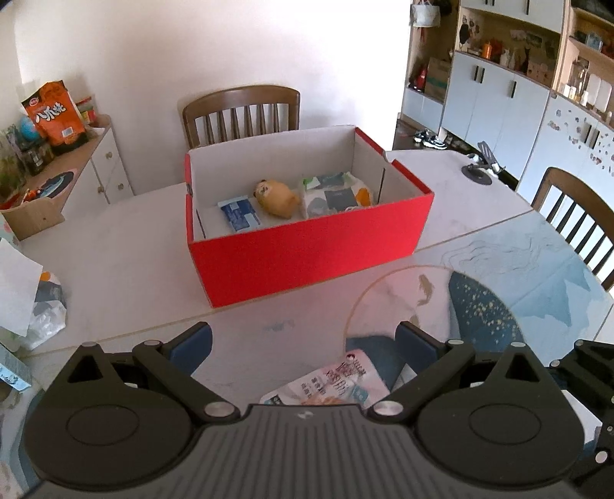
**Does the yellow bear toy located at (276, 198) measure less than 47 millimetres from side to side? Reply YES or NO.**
NO.

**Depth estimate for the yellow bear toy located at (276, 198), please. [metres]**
0.409 metres, roughly.

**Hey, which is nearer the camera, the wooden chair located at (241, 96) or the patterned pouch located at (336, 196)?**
The patterned pouch is closest.

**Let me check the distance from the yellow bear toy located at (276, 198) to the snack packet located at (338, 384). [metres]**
About 0.268 metres, straight-line.

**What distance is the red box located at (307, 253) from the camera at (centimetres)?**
Its depth is about 30.7 centimetres.

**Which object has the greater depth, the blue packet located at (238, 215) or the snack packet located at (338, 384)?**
The farther one is the blue packet.

